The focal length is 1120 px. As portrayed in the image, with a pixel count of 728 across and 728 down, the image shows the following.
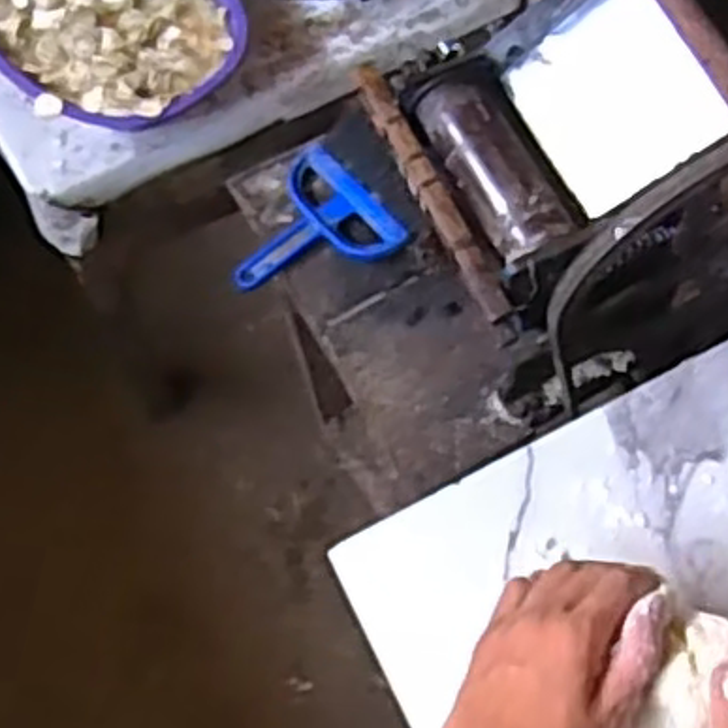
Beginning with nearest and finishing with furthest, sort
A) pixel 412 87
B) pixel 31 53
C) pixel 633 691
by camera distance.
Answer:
pixel 633 691 → pixel 412 87 → pixel 31 53

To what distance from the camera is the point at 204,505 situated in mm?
1650

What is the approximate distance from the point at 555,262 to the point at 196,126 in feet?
1.669

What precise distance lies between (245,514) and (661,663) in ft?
3.771

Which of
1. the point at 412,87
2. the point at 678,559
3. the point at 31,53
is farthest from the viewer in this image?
the point at 31,53

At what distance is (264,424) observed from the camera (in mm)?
1641

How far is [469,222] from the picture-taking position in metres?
0.801

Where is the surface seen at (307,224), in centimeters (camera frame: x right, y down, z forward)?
(-5.1, -12.8, 103.1)

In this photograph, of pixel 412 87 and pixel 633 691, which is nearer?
pixel 633 691

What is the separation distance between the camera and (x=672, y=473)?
0.690 meters

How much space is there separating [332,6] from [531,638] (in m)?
0.808

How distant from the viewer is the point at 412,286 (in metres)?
1.016

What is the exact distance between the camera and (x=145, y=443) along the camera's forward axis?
5.444ft

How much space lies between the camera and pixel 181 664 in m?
1.648

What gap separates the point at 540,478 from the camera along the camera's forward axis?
69.6cm

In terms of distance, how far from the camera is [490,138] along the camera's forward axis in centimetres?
78.4

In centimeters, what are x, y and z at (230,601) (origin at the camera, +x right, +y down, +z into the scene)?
(-18.3, 33.2, 165.8)

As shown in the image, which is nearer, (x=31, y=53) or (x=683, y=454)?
(x=683, y=454)

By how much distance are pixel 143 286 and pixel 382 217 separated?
59.0 cm

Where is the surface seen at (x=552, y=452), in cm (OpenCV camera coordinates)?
(11.9, 5.5, 70.2)

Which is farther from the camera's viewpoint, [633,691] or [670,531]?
[670,531]

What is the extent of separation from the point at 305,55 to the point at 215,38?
11.3cm
